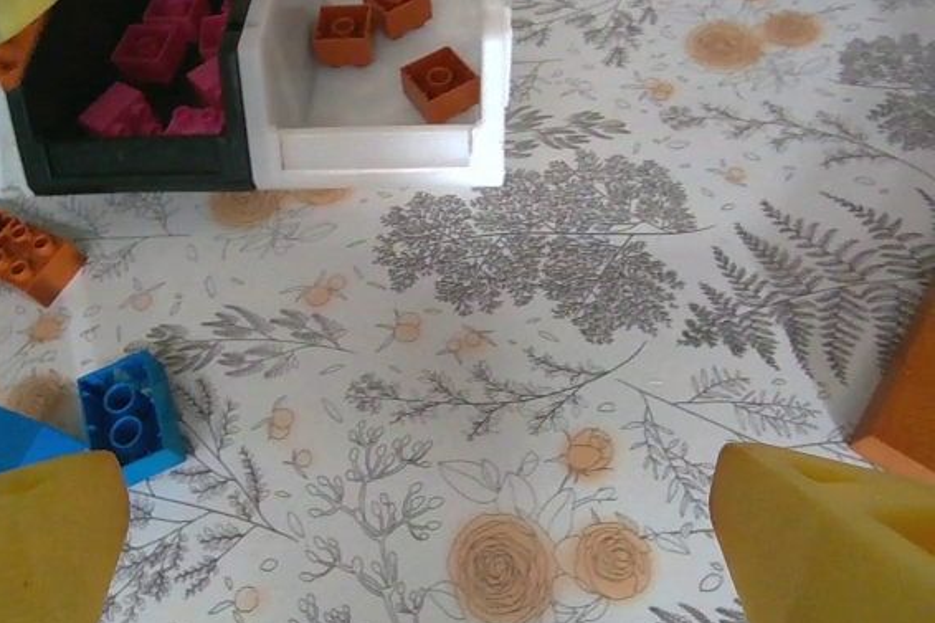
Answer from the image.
Prompt: Judging sizes from this photo as if everything were the same distance away, would you overestimate or underestimate the size of the blue lego at (126, 397) relative to the pink brick at (172, 4)?
Response: Overestimate

Prompt: Which statement about distance from the camera is false: the blue lego at (126, 397) is nearer or the pink brick at (172, 4) is nearer?
Response: The pink brick is nearer

Prompt: In the camera view, which side of the pink brick at (172, 4), right or left, faces toward the gripper?
Response: Right

Prompt: If the two vertical halves of the frame changed places, would the blue lego at (126, 397) be found to the right of the centre line?
Response: Yes

Prompt: If every pixel's x were replaced by width minus x, which side would the blue lego at (126, 397) land on, left or right?
Response: Right

